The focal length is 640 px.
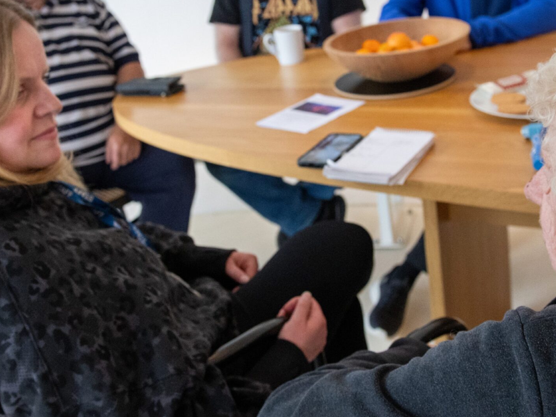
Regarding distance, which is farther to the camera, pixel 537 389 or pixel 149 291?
pixel 149 291

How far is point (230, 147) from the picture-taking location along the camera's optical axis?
4.85 ft

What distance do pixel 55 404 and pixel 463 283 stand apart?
114 centimetres

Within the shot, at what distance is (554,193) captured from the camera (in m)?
0.66

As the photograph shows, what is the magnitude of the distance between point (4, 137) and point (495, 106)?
3.25 feet

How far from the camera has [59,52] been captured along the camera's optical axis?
7.37 feet

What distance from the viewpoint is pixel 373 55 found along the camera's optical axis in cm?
159

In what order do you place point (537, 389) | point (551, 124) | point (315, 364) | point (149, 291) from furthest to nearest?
point (315, 364)
point (149, 291)
point (551, 124)
point (537, 389)

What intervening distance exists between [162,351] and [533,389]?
0.56m

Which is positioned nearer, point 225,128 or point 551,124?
point 551,124

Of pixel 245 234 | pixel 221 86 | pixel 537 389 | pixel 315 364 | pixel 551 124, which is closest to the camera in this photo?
pixel 537 389

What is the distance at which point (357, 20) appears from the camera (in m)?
2.76

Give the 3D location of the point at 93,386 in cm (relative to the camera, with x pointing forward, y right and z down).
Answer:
(86, -24, 23)

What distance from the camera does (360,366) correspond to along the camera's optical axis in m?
0.85

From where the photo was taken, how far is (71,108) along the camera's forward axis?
7.36ft

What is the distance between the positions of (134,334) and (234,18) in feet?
6.95

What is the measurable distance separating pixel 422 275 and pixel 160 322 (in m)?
1.58

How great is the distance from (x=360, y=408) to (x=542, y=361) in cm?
20

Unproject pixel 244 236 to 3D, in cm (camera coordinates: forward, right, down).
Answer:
(303, -16, 13)

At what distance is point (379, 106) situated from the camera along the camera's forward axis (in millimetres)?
1582

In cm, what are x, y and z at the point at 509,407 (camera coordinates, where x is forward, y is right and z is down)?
(57, 21, 18)

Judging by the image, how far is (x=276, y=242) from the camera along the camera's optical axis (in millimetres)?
2870

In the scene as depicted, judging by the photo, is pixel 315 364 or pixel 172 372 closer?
pixel 172 372
